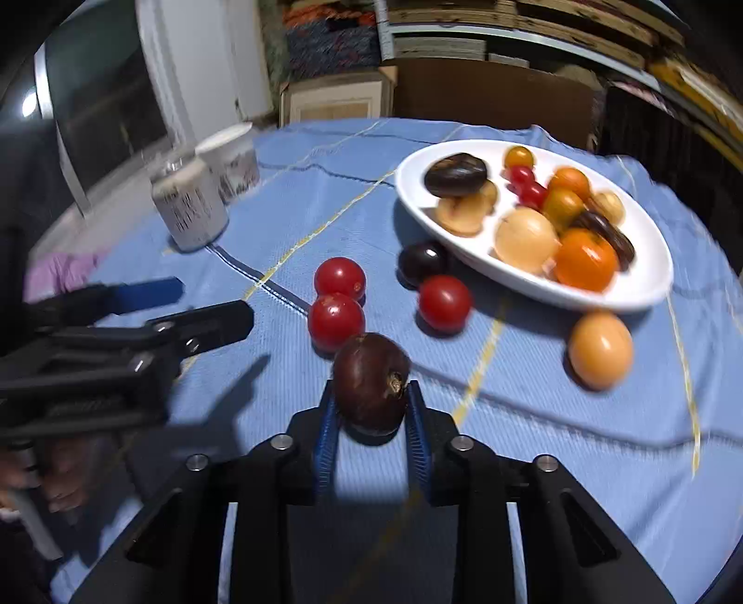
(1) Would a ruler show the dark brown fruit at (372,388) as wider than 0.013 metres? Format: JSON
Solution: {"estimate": true}
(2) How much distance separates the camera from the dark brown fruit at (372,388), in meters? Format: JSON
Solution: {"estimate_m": 0.102}
